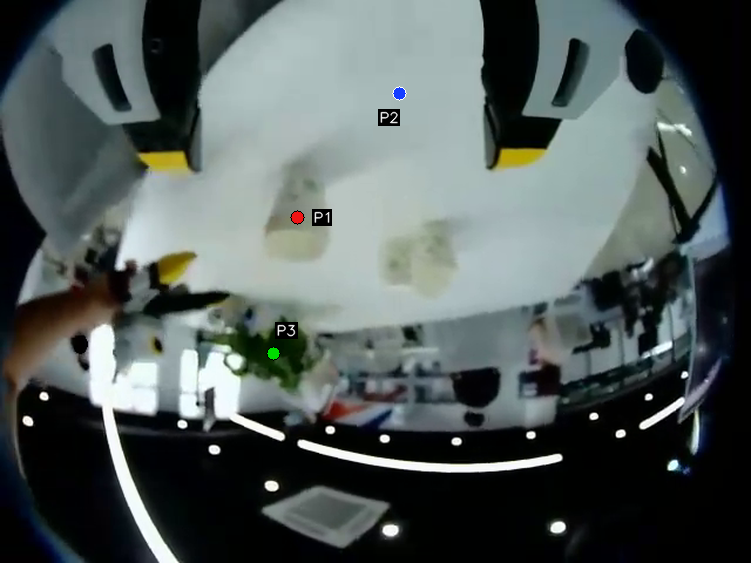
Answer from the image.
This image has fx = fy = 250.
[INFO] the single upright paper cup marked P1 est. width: 5.8 cm.
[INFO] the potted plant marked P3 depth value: 75.3 cm.
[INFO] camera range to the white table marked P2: 18.2 cm.
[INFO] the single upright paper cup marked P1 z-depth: 23.6 cm.
